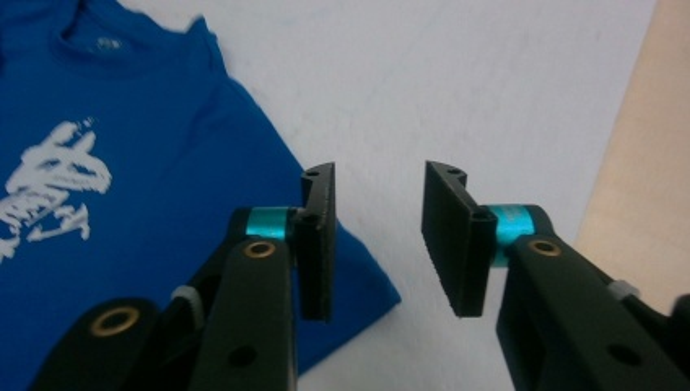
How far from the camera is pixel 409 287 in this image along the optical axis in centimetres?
14.6

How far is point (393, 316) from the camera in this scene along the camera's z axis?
14.0 cm

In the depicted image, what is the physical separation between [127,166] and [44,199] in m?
0.042

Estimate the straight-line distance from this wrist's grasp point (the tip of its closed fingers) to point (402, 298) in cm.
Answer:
5.0

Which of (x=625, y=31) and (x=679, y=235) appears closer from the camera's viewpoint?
(x=679, y=235)

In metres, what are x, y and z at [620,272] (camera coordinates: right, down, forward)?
(0.115, 0.032, 0.146)

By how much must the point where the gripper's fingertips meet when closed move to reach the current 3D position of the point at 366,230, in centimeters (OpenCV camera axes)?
(0.1, 1.0, 4.8)

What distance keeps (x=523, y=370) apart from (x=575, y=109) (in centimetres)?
17.3

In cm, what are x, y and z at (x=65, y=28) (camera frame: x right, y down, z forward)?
(-19.8, -11.9, 25.0)

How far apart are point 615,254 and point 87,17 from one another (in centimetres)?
36.3

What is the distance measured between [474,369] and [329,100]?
0.152 m

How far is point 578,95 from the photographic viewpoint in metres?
0.196

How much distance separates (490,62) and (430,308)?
0.509ft

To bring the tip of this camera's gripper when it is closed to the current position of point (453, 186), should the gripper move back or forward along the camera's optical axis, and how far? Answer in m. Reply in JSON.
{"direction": "back", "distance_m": 0.019}

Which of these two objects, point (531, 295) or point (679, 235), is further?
point (679, 235)

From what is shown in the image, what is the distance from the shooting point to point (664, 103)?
0.624ft

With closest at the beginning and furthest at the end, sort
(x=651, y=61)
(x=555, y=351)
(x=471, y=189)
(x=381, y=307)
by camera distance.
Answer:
(x=555, y=351) → (x=381, y=307) → (x=471, y=189) → (x=651, y=61)

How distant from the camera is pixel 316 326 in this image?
13.8 cm

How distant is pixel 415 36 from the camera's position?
0.231 meters

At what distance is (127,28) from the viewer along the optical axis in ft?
0.811

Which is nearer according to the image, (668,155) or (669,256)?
(669,256)

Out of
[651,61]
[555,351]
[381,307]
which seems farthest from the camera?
[651,61]

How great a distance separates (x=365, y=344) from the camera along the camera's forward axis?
136mm

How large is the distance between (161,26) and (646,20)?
12.76 inches

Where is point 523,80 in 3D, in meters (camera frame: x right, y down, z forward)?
(0.104, -0.066, 0.204)

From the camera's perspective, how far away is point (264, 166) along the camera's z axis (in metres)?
0.175

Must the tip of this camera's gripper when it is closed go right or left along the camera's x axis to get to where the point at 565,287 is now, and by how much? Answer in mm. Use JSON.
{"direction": "right", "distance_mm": 29}
